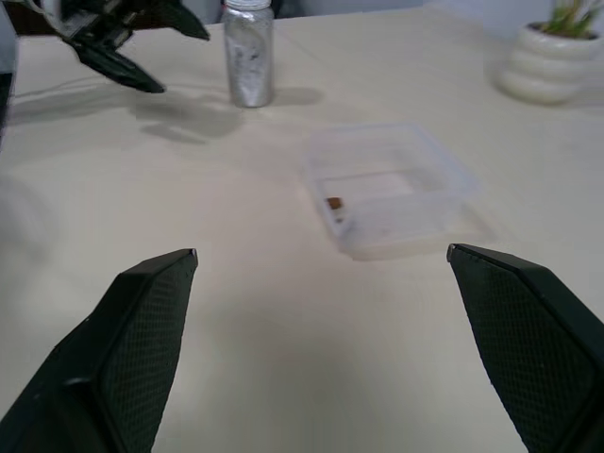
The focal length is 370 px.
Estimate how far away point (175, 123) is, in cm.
42.5
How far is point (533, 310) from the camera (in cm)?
6.8
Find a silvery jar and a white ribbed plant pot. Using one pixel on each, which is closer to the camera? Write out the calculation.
Silvery jar: pixel (247, 57), depth ≈ 40.7 cm
White ribbed plant pot: pixel (546, 70), depth ≈ 48.1 cm
Comparison: 40.7 < 48.1
Closer to the camera: silvery jar
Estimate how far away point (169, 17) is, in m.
0.360
